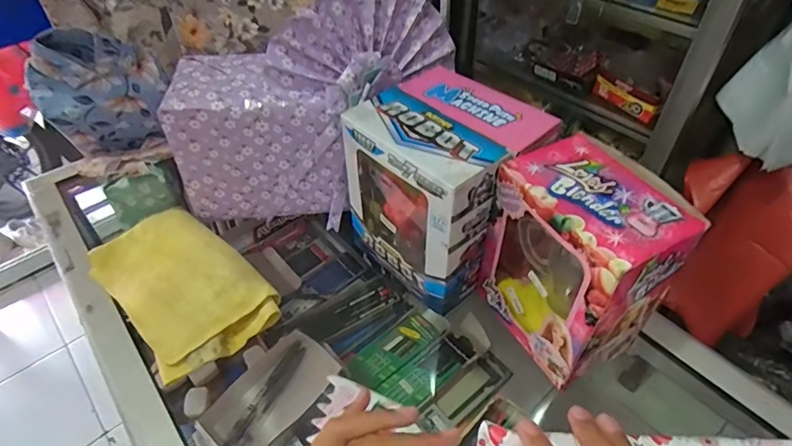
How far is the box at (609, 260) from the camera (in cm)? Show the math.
Edges: (660, 177), (533, 360)
Real span ≈ 16.2 cm
Span in the image = sqrt((660 - 533)^2 + (360 - 177)^2) = 223 px
Focal length ≈ 480 px
Depth = focal length * real span / span in the image = 480 * 16.2 / 223 = 34.9 cm
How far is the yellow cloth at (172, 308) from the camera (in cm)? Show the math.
Edges: (142, 220), (230, 355)
Real span ≈ 13.9 cm
Span in the image = sqrt((230 - 142)^2 + (355 - 220)^2) = 161 px
Depth = focal length * real span / span in the image = 480 * 13.9 / 161 = 41.4 cm
